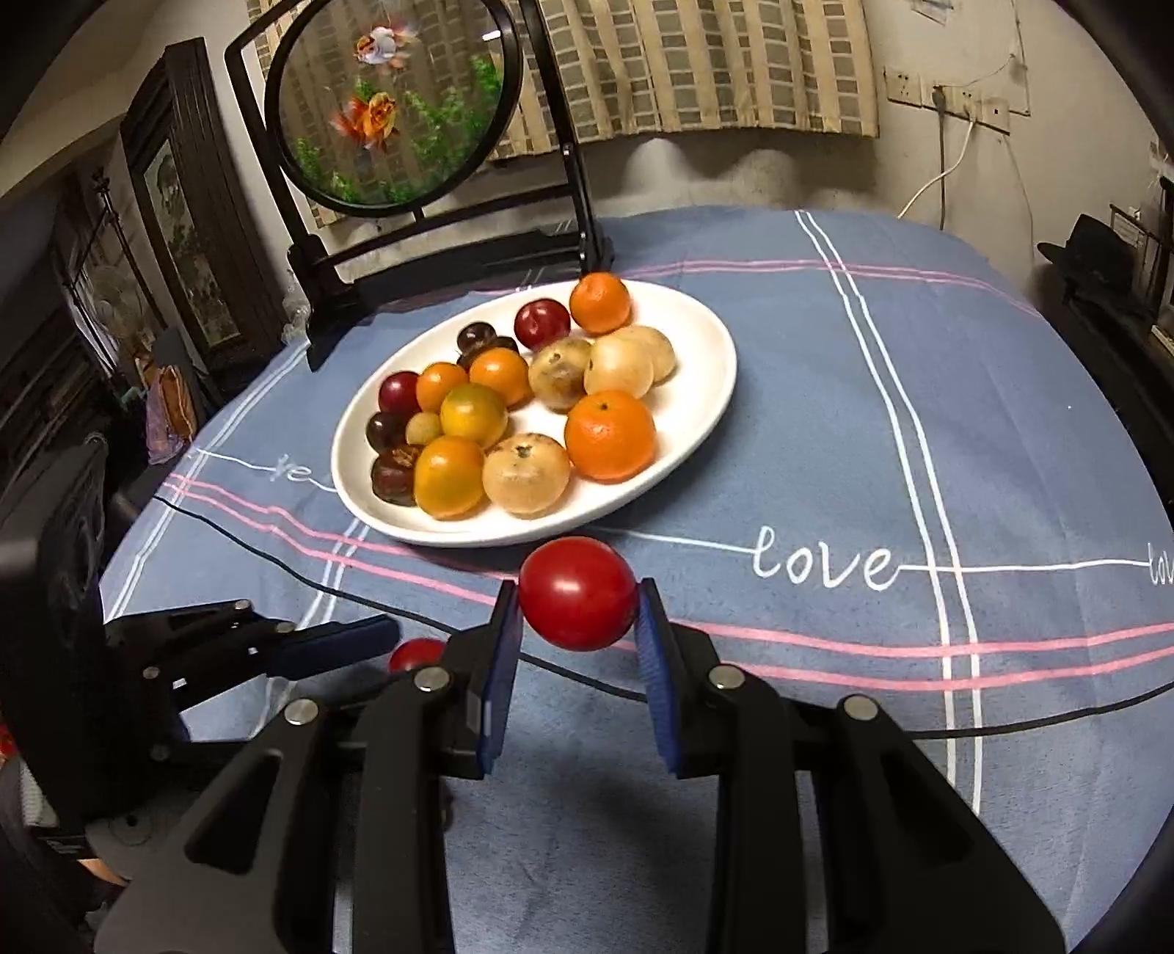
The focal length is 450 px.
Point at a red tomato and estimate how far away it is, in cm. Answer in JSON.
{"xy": [577, 588], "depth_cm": 10.3}
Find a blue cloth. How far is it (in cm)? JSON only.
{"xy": [910, 425], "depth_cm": 19.2}
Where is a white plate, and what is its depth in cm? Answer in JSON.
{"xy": [698, 382], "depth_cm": 24.8}
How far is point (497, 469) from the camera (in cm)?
20.3
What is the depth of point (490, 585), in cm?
20.2
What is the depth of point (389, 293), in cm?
46.0
